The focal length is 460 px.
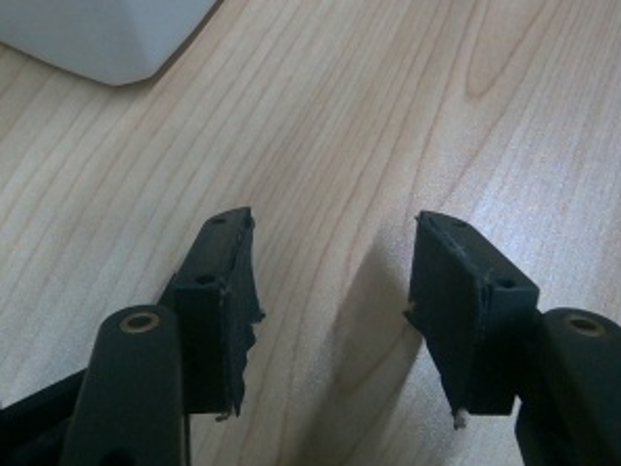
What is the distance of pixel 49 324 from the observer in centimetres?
10.2

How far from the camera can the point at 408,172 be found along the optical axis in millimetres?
123

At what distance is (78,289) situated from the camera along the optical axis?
4.15 inches

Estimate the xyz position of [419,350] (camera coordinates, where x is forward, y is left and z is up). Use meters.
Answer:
(0.107, -0.025, -0.027)

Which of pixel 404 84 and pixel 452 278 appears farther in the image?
pixel 404 84

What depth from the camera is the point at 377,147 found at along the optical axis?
0.124 meters

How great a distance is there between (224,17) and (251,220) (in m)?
0.070

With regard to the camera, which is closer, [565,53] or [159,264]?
[159,264]

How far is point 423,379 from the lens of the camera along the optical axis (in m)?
0.105

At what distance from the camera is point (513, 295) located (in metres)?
0.069

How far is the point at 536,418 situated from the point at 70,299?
0.322ft

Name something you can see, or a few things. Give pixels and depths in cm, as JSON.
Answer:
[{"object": "bin", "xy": [109, 47], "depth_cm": 10.5}]

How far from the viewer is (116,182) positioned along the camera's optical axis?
0.115 m

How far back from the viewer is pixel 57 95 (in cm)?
12.2

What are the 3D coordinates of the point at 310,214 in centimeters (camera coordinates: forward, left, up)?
(11.6, 0.0, 0.5)

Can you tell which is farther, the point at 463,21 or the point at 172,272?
the point at 463,21

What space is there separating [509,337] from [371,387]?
0.135ft

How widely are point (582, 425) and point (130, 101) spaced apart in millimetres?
122
